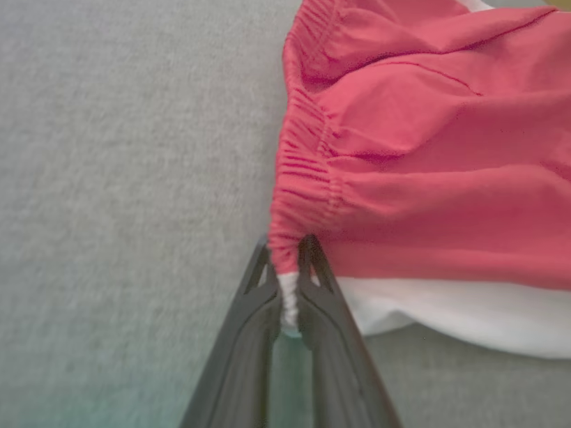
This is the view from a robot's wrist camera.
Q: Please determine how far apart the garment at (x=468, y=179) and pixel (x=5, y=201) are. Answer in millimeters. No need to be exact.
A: 160mm.
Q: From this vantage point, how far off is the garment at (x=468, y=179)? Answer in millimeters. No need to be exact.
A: 126mm.
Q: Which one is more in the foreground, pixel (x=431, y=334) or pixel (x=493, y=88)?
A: Pixel (x=431, y=334).
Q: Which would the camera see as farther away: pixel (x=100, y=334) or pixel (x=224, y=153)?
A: Pixel (x=224, y=153).
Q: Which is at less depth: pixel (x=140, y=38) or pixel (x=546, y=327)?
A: Pixel (x=546, y=327).
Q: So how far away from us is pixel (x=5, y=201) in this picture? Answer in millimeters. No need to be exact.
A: 108mm.
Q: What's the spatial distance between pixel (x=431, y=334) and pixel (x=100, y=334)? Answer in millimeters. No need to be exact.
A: 104mm.
